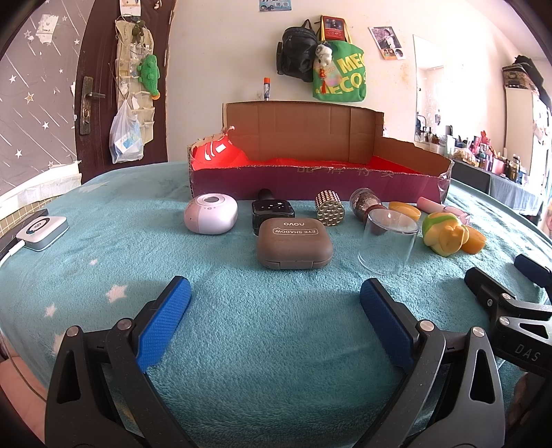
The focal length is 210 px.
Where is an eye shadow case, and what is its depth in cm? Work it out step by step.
Position in the image: (294, 247)
Endpoints: (256, 243), (332, 243)
Size in the image = 332 - 256 = 76 px
Actual size ~ 4.7 cm
Distance = focal length * actual size / size in the image = 210 * 4.7 / 76 = 13.0 cm
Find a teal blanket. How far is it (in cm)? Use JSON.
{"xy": [241, 344], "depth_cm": 8.0}
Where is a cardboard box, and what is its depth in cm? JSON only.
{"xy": [310, 182], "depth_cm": 22.9}
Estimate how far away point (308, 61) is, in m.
0.914
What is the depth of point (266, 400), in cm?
5.6
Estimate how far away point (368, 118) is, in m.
0.428
